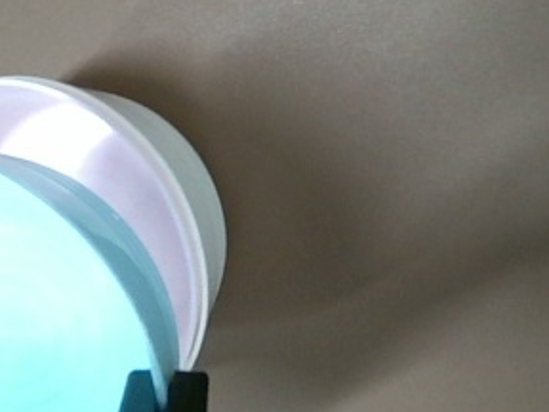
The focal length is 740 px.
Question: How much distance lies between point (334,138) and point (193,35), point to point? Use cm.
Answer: Looks like 5.9 centimeters.

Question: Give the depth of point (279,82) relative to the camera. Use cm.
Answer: Around 23.9 centimeters.

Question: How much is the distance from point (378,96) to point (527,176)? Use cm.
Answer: Roughly 5.0 centimeters in a straight line.

